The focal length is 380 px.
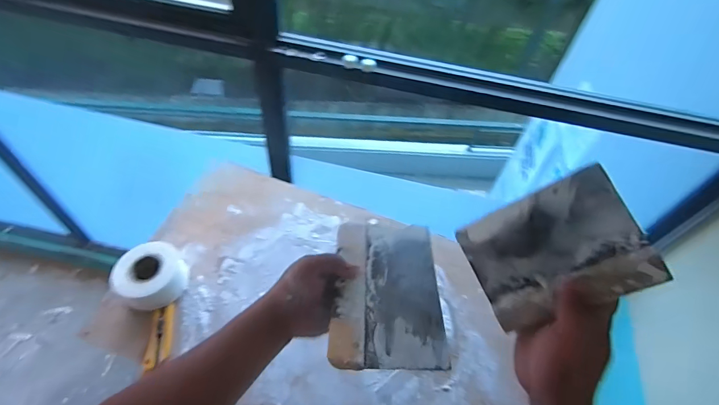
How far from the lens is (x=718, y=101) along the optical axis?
121.7cm

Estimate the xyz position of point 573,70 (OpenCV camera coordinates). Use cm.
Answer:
(127.0, -78.1, 228.2)

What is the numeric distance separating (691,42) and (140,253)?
1.885 meters

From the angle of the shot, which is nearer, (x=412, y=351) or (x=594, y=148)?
(x=412, y=351)

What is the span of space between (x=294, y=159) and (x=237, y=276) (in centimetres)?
81.2

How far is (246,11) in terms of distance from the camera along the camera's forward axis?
39.67 inches

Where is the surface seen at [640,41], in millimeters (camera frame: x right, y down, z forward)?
(1254, -717, 1716)

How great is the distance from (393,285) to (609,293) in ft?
0.698

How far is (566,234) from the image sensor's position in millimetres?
363

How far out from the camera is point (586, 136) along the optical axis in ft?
6.422

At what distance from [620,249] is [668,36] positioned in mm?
1717

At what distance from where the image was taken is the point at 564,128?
2285 mm

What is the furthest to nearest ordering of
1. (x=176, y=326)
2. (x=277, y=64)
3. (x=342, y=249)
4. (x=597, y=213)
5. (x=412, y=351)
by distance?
(x=277, y=64) > (x=176, y=326) > (x=342, y=249) > (x=412, y=351) > (x=597, y=213)

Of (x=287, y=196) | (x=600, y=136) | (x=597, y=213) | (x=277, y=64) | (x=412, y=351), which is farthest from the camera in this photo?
(x=600, y=136)

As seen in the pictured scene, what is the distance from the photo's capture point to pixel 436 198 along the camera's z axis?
61.90 inches

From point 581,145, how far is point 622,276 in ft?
6.382

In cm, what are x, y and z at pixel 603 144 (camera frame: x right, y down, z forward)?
(121.0, -28.7, 191.0)

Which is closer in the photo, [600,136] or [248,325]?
[248,325]

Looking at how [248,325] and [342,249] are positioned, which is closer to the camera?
[248,325]

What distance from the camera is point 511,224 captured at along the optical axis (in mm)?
379

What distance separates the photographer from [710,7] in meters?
1.361

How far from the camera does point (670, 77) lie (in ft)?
4.840

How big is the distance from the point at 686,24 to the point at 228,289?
6.112 ft
